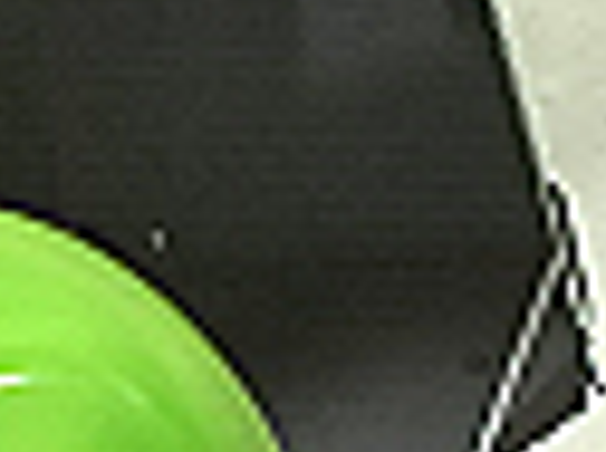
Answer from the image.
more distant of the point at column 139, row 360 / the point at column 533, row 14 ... The point at column 533, row 14
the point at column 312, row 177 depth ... 42.0 centimetres
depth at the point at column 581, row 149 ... 70.2 centimetres
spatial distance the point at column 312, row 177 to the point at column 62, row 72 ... 14.3 centimetres
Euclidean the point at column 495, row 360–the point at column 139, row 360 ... 27.5 centimetres
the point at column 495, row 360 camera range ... 39.3 centimetres
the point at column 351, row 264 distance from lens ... 41.1 centimetres
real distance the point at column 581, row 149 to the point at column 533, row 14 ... 11.0 centimetres
